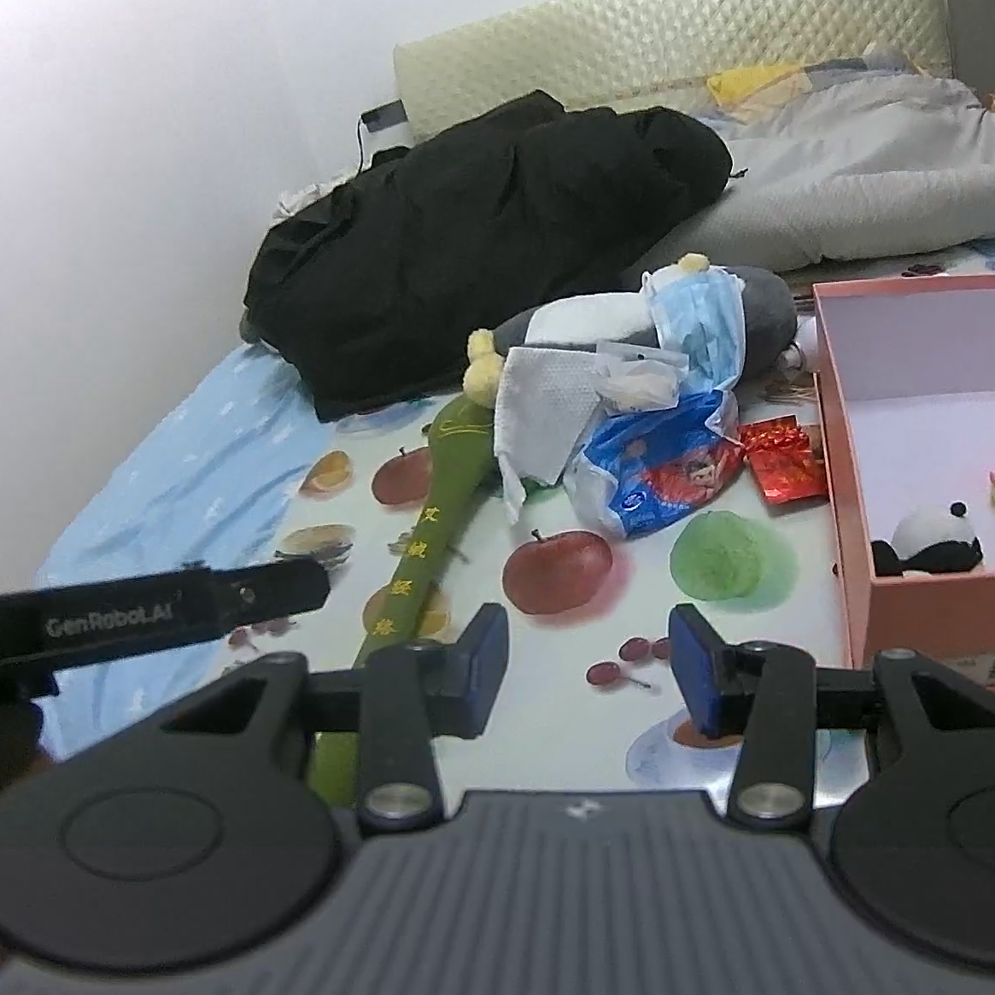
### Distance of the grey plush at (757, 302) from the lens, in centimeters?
55.5

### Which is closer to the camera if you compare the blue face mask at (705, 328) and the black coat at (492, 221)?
blue face mask

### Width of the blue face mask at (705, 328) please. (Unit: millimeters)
81

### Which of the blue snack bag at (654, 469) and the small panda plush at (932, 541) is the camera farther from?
blue snack bag

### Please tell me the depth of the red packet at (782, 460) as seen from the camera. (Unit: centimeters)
48.9

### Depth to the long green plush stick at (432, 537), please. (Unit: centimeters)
48.7

